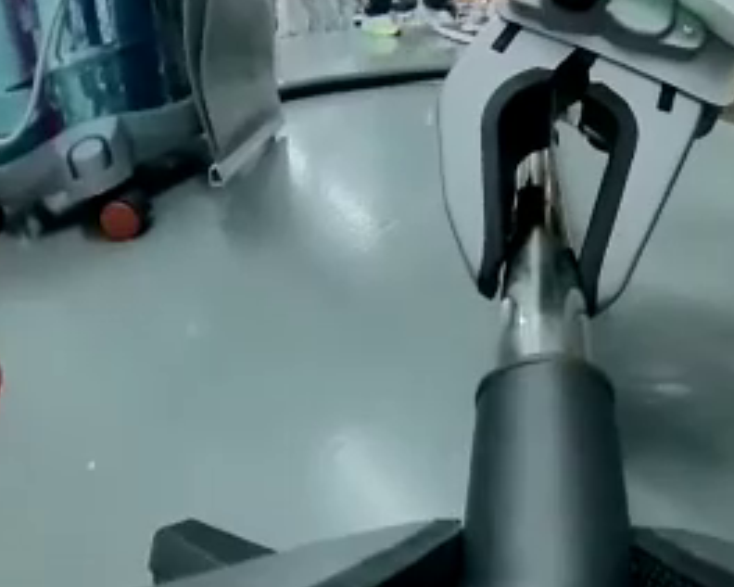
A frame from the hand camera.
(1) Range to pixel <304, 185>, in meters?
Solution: around 0.503 m
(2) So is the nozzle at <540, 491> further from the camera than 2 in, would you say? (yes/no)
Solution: yes
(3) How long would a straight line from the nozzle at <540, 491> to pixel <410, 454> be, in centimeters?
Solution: around 12.5 cm
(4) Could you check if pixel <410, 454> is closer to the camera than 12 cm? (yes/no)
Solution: no
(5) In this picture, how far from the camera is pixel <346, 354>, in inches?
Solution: around 10.6 in
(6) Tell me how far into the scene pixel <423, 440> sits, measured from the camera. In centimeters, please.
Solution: around 20.7 cm
